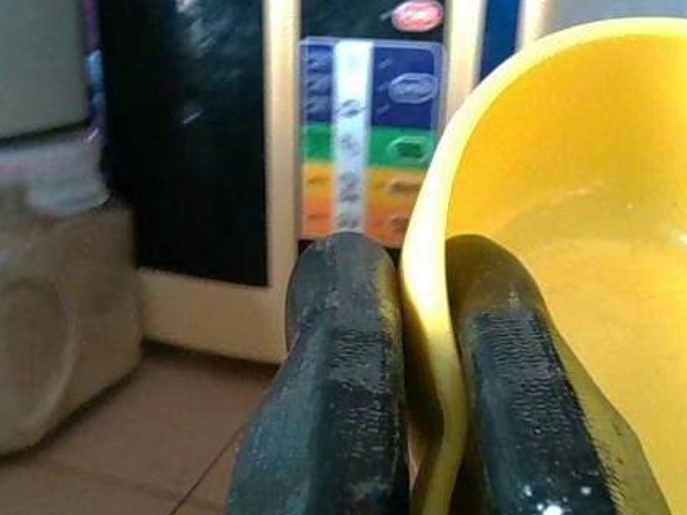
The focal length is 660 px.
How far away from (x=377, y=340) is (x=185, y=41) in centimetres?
29.9

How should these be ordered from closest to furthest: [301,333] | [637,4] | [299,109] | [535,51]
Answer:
[301,333] → [535,51] → [299,109] → [637,4]

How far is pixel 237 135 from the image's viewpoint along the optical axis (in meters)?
0.335

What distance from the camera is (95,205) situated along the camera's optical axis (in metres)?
0.317

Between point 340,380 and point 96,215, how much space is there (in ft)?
0.948

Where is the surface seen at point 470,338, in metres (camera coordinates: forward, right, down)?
(0.071, 0.014, 0.009)

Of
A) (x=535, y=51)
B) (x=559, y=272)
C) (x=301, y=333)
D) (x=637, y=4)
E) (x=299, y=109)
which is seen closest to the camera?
(x=301, y=333)

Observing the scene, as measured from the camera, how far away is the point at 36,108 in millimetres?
319

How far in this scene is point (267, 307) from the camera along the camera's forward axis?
0.361 m

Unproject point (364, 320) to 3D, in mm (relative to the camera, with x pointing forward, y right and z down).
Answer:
(69, 2, 7)

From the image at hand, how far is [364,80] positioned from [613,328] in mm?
205

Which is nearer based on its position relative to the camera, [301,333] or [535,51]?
[301,333]

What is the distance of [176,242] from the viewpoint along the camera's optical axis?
1.196 feet

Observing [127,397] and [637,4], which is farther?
[637,4]

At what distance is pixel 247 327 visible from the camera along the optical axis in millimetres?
369

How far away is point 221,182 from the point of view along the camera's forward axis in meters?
0.346

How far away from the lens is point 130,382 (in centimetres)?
38.4

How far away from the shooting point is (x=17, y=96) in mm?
307

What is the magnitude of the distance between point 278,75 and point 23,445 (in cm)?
21.3

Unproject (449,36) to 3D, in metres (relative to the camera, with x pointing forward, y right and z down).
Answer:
(0.296, 0.049, -0.102)

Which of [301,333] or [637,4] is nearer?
[301,333]

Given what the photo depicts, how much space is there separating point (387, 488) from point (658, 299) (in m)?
0.109
